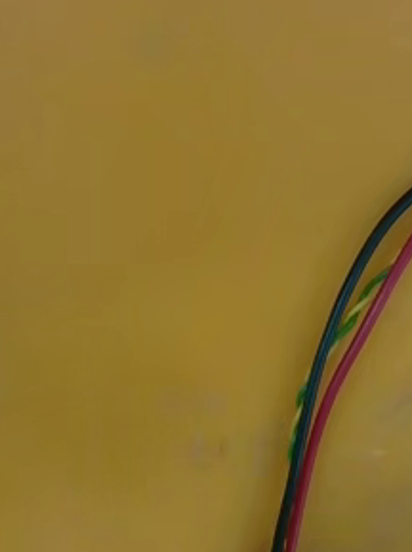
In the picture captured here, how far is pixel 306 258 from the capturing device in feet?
0.400

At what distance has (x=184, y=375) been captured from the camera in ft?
0.416

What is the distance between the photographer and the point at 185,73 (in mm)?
116

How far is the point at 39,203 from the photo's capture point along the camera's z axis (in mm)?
120

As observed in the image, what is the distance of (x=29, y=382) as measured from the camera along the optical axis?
127 millimetres

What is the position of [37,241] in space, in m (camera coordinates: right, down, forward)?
(-0.026, -0.005, 0.121)

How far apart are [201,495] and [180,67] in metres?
0.071

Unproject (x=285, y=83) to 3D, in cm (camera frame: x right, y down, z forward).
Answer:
(1.2, -2.8, 11.6)

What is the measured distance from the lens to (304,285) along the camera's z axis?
123 mm

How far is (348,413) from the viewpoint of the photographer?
0.422ft

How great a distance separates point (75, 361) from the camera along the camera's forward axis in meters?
0.126

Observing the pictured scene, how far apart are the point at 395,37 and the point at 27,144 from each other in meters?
0.057

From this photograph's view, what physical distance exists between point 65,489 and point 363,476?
5.3 centimetres

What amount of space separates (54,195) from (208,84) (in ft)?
0.094

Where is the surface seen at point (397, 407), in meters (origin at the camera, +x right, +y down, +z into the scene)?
(0.034, 0.023, 0.129)

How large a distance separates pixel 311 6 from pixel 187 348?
0.180ft

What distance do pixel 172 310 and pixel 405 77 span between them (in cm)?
5.1

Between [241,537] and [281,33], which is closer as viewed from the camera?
[281,33]

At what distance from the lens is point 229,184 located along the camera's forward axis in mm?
119
